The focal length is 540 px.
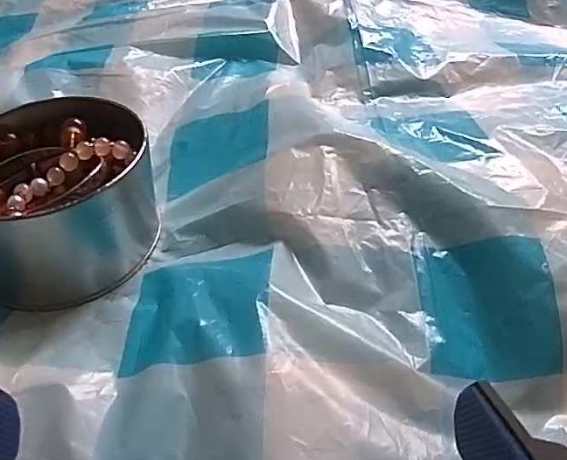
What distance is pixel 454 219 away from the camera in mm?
211

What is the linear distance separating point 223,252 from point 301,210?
36 mm

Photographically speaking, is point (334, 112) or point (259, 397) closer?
point (259, 397)

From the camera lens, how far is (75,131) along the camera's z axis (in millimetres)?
235

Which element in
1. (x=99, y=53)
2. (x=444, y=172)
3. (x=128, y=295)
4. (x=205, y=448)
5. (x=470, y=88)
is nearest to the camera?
(x=205, y=448)

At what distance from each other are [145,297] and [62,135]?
0.094 meters

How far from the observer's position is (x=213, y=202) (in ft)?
0.796

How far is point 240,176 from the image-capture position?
24.5 centimetres

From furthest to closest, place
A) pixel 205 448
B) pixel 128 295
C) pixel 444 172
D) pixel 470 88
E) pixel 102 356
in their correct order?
pixel 470 88
pixel 444 172
pixel 128 295
pixel 102 356
pixel 205 448

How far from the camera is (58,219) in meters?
0.186

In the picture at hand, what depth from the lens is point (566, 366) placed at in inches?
6.88

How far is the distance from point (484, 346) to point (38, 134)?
0.226 metres

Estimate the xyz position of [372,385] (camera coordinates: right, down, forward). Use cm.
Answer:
(2.9, 4.9, 16.6)

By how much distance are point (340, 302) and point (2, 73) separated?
282 millimetres

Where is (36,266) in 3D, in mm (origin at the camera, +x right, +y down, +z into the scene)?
(-96, 14, 194)

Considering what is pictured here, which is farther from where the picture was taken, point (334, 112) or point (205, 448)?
point (334, 112)

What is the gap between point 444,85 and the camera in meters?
0.313

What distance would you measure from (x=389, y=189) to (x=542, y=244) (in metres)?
0.069

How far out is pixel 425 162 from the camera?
234 millimetres

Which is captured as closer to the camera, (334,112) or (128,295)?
(128,295)

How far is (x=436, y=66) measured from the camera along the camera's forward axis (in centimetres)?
32.7

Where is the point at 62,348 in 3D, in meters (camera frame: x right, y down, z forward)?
(-0.080, 0.043, 0.182)

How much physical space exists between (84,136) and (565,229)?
0.721ft
